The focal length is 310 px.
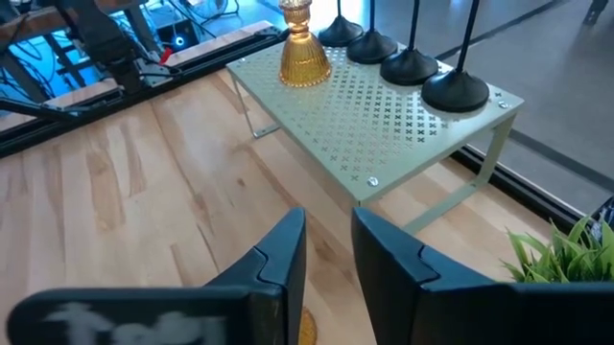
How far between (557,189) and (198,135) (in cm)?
153.1

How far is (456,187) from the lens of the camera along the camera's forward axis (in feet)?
1.383

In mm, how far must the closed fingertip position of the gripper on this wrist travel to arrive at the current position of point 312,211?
321

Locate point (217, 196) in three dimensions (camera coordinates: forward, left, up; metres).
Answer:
(0.467, 0.128, -0.037)

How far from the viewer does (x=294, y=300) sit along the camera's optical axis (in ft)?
0.239

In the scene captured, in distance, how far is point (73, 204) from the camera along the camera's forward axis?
1.630 ft

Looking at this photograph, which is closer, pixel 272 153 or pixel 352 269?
pixel 352 269

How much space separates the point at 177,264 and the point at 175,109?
36.7 cm

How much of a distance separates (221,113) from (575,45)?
257.1 centimetres

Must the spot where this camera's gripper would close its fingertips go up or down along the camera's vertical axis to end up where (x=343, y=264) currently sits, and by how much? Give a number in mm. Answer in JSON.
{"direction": "down", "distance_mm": 91}

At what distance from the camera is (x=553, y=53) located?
205.0 centimetres

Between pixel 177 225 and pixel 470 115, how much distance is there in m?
0.393

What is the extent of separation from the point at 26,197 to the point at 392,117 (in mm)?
603

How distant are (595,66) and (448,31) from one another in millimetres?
970

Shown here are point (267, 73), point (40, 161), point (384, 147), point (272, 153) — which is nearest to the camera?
point (384, 147)

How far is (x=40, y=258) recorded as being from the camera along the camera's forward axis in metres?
0.433

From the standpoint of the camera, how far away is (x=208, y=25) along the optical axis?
3.250m

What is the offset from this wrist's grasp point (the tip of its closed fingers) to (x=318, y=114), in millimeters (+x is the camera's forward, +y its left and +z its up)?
(239, -7, 83)

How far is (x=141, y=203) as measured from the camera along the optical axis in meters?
0.479

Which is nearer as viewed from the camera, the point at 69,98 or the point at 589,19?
the point at 69,98

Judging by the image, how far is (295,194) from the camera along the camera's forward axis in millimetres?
452

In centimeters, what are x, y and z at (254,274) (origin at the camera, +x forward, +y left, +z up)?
(6.2, 1.0, -2.0)

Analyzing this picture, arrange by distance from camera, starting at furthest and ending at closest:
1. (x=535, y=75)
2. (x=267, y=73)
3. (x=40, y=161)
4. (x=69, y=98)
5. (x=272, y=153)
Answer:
(x=535, y=75)
(x=69, y=98)
(x=40, y=161)
(x=272, y=153)
(x=267, y=73)

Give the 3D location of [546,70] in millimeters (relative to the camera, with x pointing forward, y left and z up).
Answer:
(1936, -1528, 640)

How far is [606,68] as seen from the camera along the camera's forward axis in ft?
6.131

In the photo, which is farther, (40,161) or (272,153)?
(40,161)

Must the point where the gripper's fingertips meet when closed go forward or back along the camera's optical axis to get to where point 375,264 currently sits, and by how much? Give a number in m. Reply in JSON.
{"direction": "back", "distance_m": 0.026}
